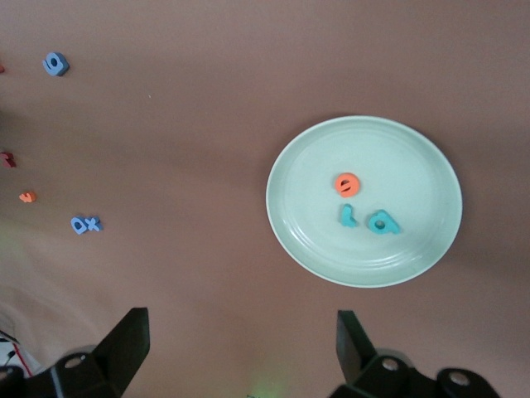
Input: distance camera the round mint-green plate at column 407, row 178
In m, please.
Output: about 0.321 m
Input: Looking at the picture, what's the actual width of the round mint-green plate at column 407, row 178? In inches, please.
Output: about 7.7 in
